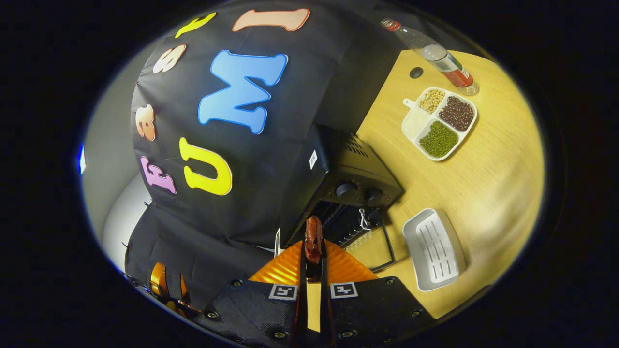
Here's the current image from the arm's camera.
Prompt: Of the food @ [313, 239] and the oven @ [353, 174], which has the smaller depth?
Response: The food

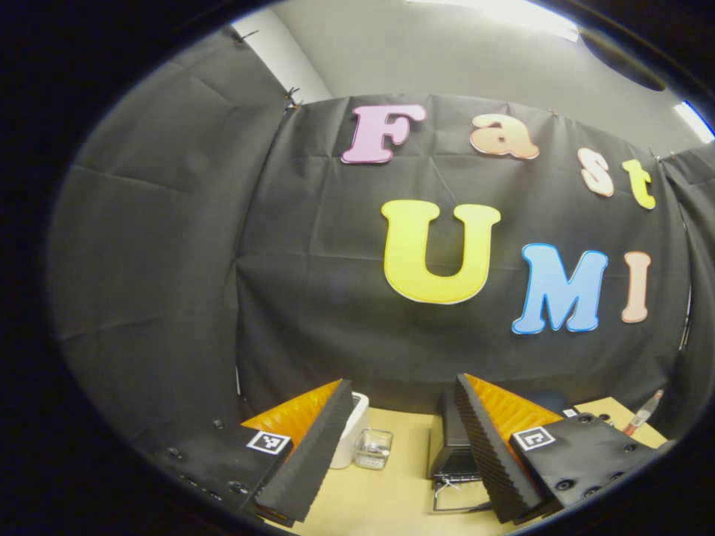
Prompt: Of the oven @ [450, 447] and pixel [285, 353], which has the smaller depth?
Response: The oven @ [450, 447]

